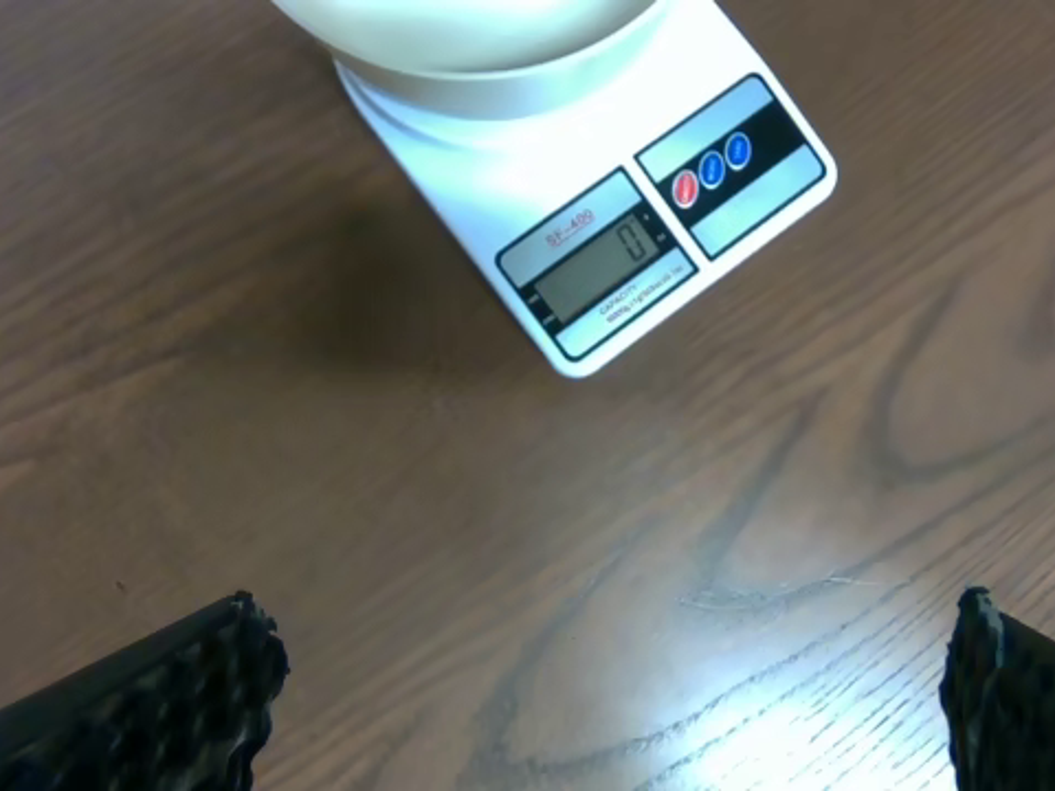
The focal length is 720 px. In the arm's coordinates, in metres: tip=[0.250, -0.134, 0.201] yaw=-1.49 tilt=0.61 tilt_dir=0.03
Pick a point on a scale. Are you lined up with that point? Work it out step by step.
Scale: pixel (609, 198)
Where the gripper would land if it went straight down: (596, 552)
Error right in the image ≈ 0.003 m
Error up in the image ≈ 0.145 m
Image right, in the arm's axes = (cos(yaw), sin(yaw)) = (cos(-1.49), sin(-1.49)) = (0.081, -0.997)
Image up, in the arm's axes = (-sin(yaw), cos(yaw)) = (0.997, 0.081)
Move = error right × image right + error up × image up = 0.003 × (0.081, -0.997) + 0.145 × (0.997, 0.081) = (0.145, 0.009) m
New position = tip + move = (0.250, -0.134) + (0.145, 0.009) = (0.395, -0.125) m
Distance to move = √(0.145² + 0.009²) = 0.145 m
Lined up (within 0.02 m)? 0.145 ≥ 0.02, so no
